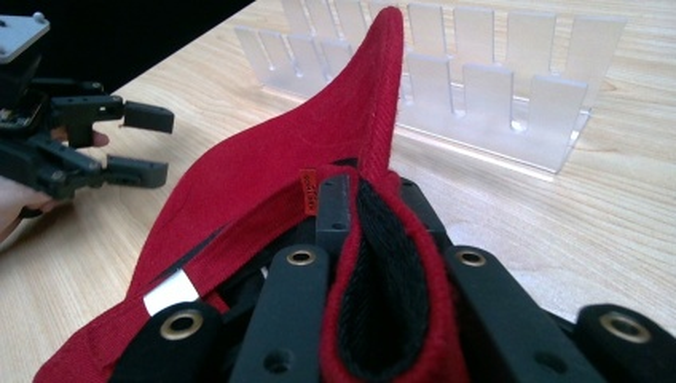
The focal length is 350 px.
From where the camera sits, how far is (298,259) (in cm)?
7.7

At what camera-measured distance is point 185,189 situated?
0.873ft

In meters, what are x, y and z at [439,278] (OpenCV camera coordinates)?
(0.020, 0.017, 0.067)

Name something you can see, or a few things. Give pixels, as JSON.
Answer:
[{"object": "folded cap", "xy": [263, 192]}]

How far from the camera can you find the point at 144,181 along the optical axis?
274mm

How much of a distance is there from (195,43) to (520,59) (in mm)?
432

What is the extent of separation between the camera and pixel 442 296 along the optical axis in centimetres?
6.4

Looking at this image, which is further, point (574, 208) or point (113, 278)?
point (113, 278)

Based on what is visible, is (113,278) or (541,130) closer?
(541,130)

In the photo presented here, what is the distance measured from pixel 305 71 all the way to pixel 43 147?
7.86 inches

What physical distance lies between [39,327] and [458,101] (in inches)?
12.97

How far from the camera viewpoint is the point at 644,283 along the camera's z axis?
17.0 centimetres

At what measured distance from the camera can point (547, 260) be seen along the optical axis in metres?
0.188

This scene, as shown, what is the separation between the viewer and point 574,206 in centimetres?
20.4

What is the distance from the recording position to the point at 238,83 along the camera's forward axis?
39.2 cm

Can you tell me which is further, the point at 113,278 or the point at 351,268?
the point at 113,278

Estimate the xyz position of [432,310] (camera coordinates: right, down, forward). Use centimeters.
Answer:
(1.7, 2.2, 6.3)

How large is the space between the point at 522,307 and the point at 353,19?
29.8 centimetres
